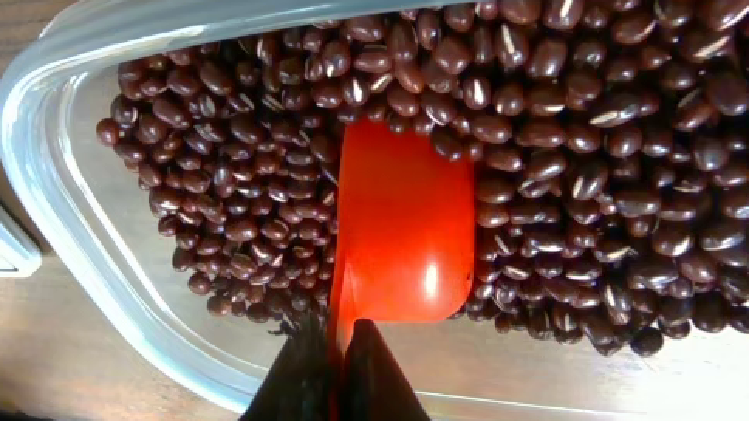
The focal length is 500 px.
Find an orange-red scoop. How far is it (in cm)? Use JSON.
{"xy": [406, 189], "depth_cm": 10.5}
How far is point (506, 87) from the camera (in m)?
0.091
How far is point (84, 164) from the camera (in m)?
0.116
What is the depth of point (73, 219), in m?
0.117
